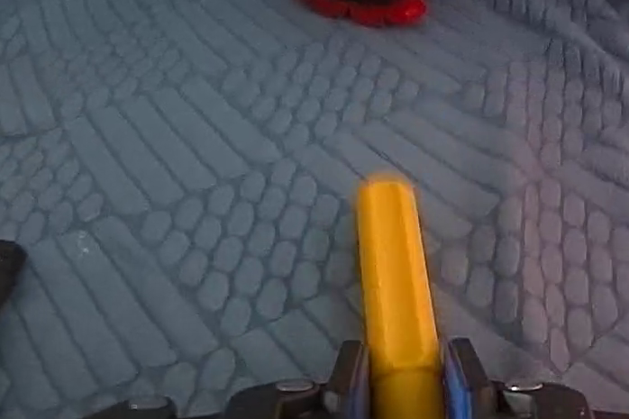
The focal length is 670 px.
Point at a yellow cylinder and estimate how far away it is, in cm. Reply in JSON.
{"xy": [406, 378], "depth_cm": 13.6}
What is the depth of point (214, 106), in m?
0.249
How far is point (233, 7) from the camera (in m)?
0.295
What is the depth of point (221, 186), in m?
0.221
